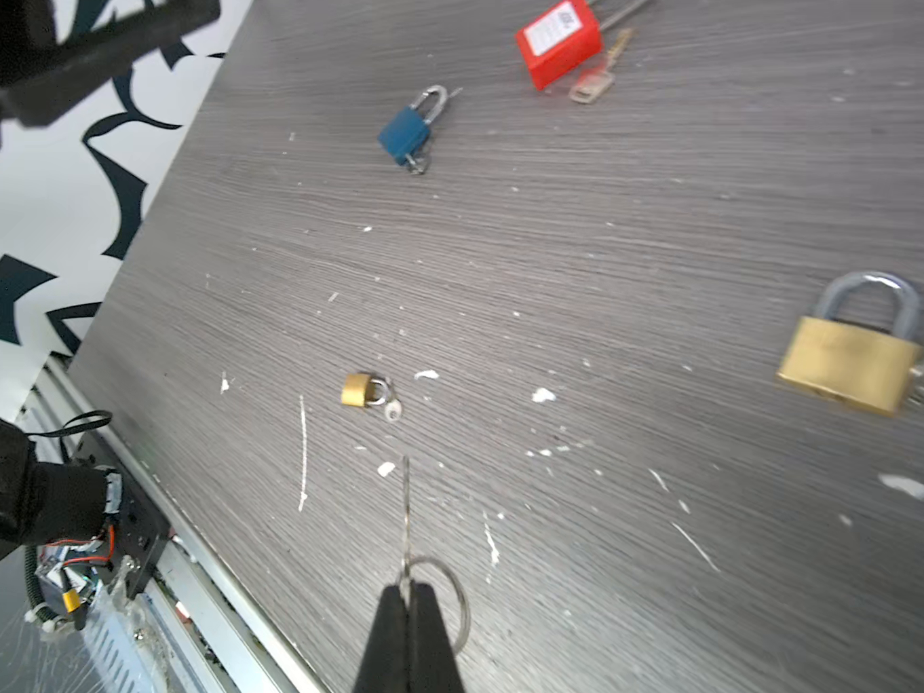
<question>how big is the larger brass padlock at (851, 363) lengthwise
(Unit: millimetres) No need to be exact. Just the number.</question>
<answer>54</answer>
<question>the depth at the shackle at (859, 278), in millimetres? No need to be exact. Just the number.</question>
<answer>186</answer>
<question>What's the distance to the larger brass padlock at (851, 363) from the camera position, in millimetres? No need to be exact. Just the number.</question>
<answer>176</answer>
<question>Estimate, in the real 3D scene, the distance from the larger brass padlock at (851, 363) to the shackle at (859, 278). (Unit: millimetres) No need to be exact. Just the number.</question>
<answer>36</answer>
